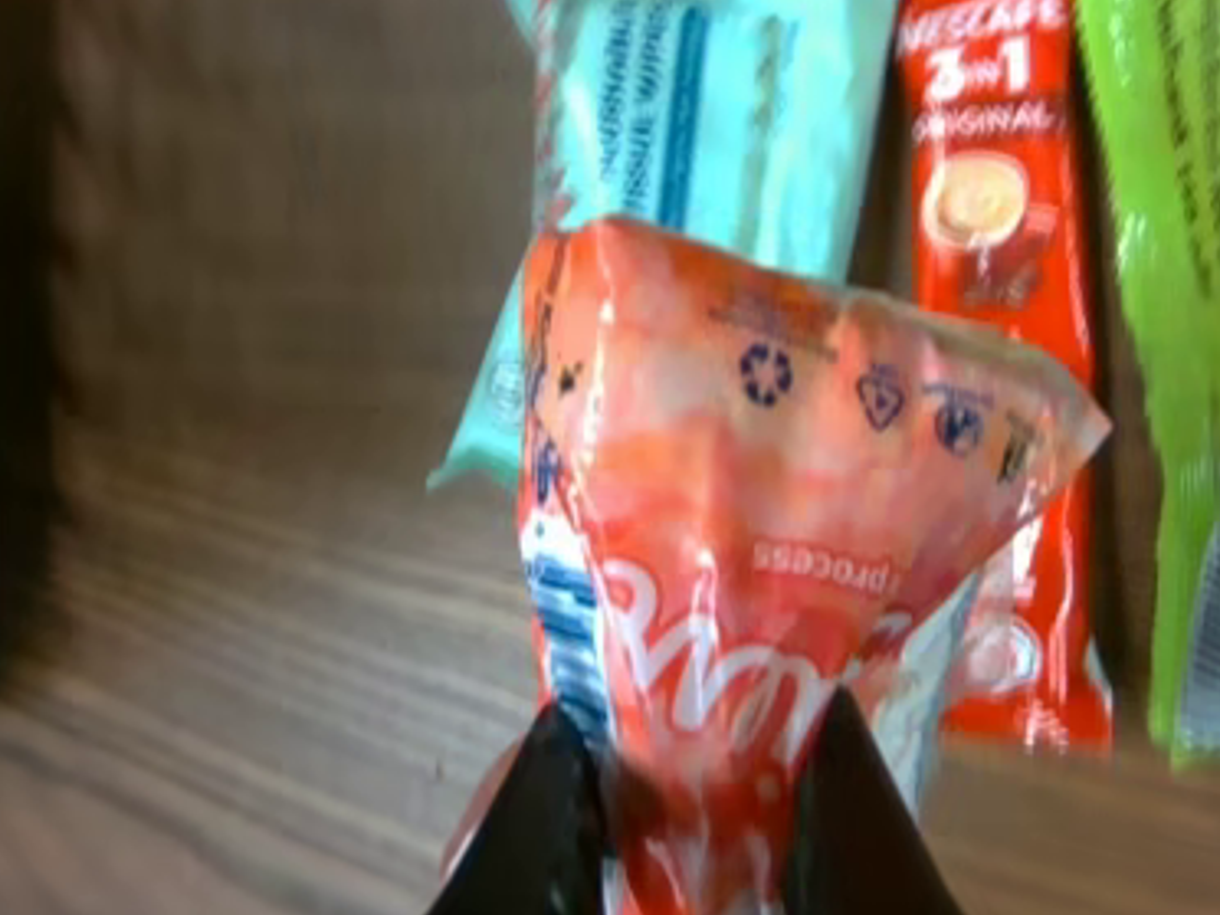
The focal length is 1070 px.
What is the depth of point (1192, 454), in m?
0.174
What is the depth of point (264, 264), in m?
0.271
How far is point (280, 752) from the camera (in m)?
0.289
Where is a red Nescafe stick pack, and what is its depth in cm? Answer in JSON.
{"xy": [988, 1], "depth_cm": 18.2}
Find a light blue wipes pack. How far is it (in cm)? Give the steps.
Pixel: (706, 1)
Edges: (539, 78), (883, 78)
Size in pixels = 883 − 539 = 344 px
True size ≈ 6.6 cm
Distance from the camera = focal length × true size / size in pixels = 1070 × 6.6 / 344 = 20.5 cm
